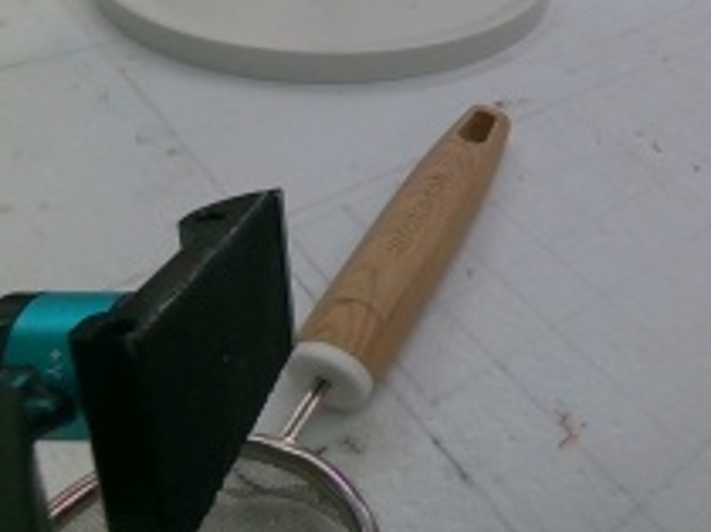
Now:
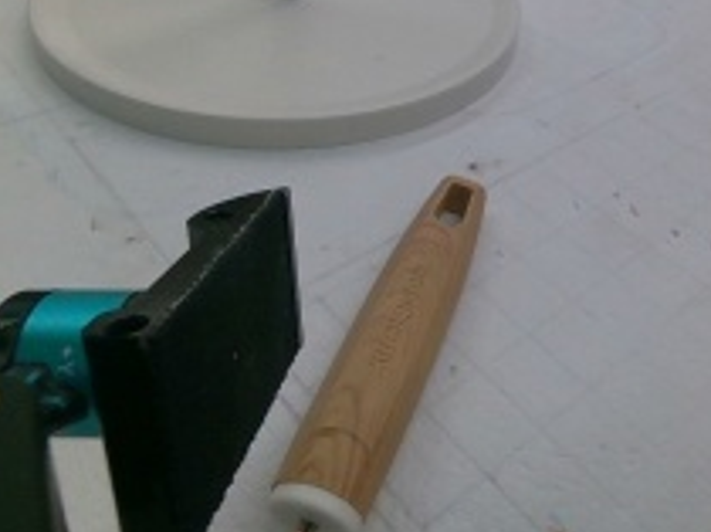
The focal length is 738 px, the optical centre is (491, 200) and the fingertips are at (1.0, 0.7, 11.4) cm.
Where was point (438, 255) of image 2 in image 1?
[460, 167]
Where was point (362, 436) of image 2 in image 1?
[376, 307]
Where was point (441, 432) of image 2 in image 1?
[455, 324]
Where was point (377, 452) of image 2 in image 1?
[390, 324]
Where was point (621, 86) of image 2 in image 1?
[650, 41]
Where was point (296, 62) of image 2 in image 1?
[334, 9]
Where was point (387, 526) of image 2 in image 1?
[398, 400]
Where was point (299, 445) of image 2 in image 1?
[318, 311]
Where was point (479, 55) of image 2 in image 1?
[509, 7]
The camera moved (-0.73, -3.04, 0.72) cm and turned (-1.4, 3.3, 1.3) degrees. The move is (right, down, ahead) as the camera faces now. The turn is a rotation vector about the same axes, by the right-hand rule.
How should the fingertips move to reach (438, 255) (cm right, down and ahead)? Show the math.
Match in image 1: (460, 167)
Lens distortion: small
Corrected for the turn = (460, 167) rotated by (1.4, -3.3, -1.3) degrees = (416, 150)
Parallax in y = 150 - 255 = -105 px
Pixels from centre = 150 - 200 = -50 px
Depth = (focal length * move down - pixels from centre * move ahead) / parallax = (738 * (-3.04) - (-50) * 0.72) / (-105) = (-2243.52 - (-36)) / (-105) = -2207.52 / (-105) = 21.0 cm
Right of the camera = (x - centre x) * depth / focal length = (438 - 491) * 21.0 / 738 = -1.5 cm
Down from the camera = (y - centre y) * depth / focal length = (255 - 200) * 21.0 / 738 = 1.6 cm
From the fingertips = (right, down, depth) - fingertips = (-1.5, 1.6, 21.0) - (1.0, 0.7, 11.4) = (-2.5, 0.9, 9.6) cm
Between the fingers? no
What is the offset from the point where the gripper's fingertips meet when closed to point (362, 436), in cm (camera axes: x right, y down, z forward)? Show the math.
Match in image 1: (376, 307)
Lens distortion: small
Corrected for the turn = (376, 307) rotated by (1.4, -3.3, -1.3) degrees = (335, 293)
Parallax in y = 293 - 436 = -143 px
Pixels from centre = 293 - 200 = 93 px
Depth = (focal length * move down - pixels from centre * move ahead) / parallax = (738 * (-3.04) - 93 * 0.72) / (-143) = (-2243.52 - 66.96) / (-143) = -2310.48 / (-143) = 16.2 cm
Right of the camera = (x - centre x) * depth / focal length = (362 - 491) * 16.2 / 738 = -2.8 cm
Down from the camera = (y - centre y) * depth / focal length = (436 - 200) * 16.2 / 738 = 5.2 cm
From the fingertips = (right, down, depth) - fingertips = (-2.8, 5.2, 16.2) - (1.0, 0.7, 11.4) = (-3.8, 4.5, 4.8) cm
Between the fingers? no
